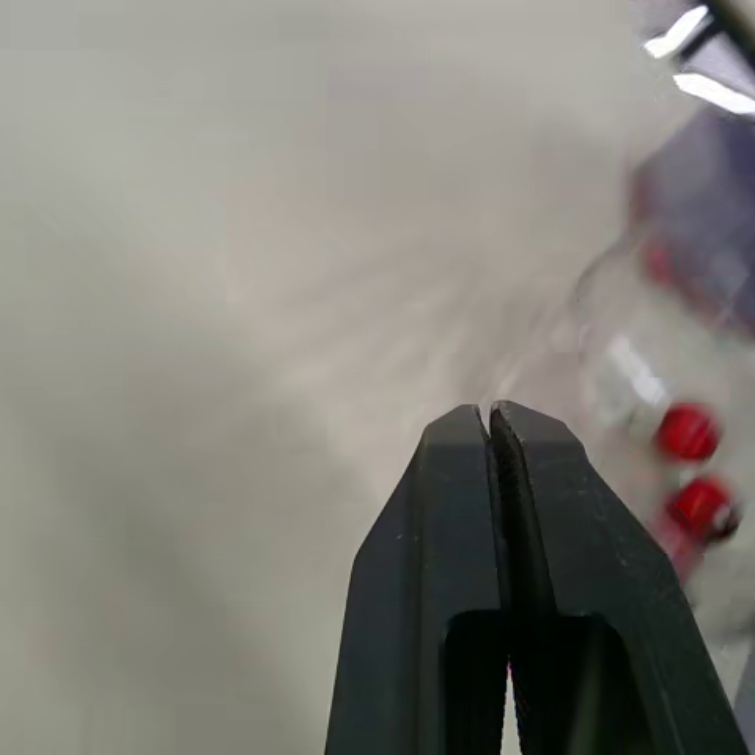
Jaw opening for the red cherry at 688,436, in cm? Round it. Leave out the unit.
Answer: 3
